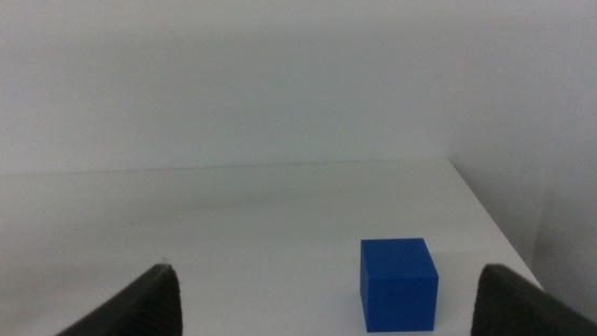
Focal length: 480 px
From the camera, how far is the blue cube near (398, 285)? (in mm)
Estimated at 341 mm.
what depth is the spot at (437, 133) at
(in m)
0.648 m from the camera.
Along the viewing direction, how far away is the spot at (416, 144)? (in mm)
655 mm from the camera.
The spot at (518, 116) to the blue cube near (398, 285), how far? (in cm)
40.0 cm or so.
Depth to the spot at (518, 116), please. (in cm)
Maybe 64.0 cm.
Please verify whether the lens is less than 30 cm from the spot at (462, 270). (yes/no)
No.
